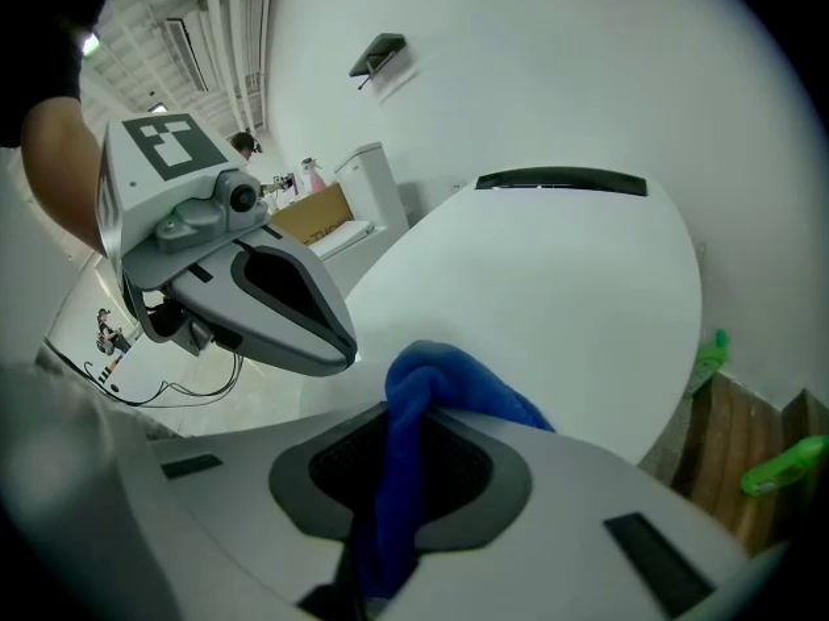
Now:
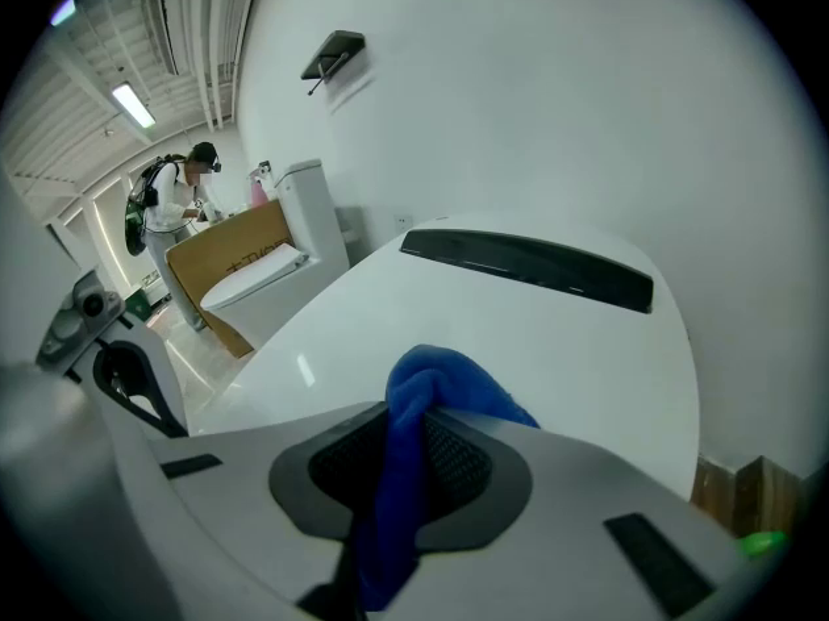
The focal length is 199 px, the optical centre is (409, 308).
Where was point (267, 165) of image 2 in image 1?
[311, 161]
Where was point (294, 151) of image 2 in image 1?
[341, 144]
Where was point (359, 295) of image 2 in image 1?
[456, 211]
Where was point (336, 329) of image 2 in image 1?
[448, 226]
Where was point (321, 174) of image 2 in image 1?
[383, 154]
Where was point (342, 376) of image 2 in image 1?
[466, 239]
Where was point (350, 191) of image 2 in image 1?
[404, 170]
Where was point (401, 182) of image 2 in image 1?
[454, 154]
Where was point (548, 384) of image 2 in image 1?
[587, 221]
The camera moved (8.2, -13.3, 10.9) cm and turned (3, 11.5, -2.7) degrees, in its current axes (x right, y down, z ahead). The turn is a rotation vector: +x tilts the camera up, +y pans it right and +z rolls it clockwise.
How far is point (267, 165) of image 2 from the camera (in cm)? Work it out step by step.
Match in image 1: (311, 161)
Lens distortion: too large to triangulate
Depth ≈ 152.0 cm
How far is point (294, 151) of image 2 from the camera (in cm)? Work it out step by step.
Match in image 1: (341, 144)
Lens distortion: too large to triangulate
Depth ≈ 97.5 cm
